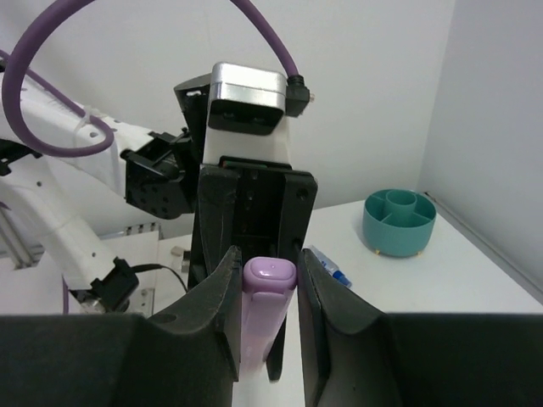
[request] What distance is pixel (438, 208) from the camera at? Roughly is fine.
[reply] 886 millimeters
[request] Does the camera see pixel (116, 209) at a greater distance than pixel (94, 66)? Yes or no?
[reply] Yes
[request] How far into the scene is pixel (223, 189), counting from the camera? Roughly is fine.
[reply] 199 millimeters
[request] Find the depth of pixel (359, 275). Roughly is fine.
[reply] 681 millimeters
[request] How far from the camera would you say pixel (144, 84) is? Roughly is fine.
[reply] 713 millimeters
